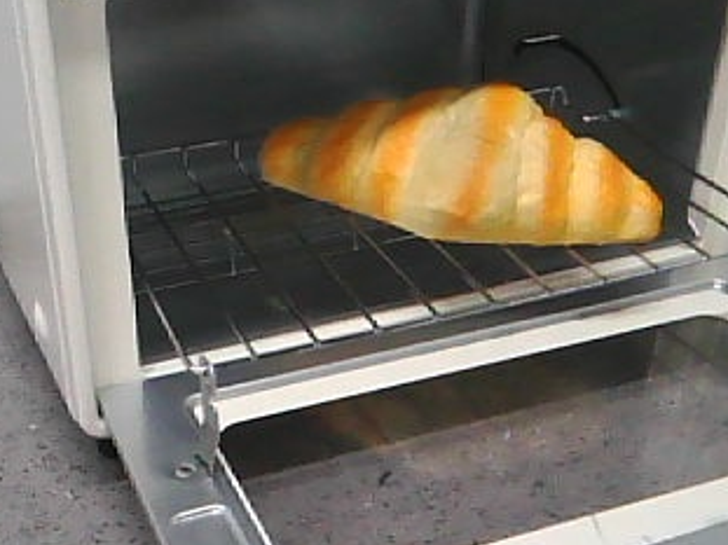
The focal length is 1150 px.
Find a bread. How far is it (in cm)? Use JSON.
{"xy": [448, 164], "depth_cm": 42.7}
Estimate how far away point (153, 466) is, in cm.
38.5
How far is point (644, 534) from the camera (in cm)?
36.3
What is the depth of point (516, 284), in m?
0.48
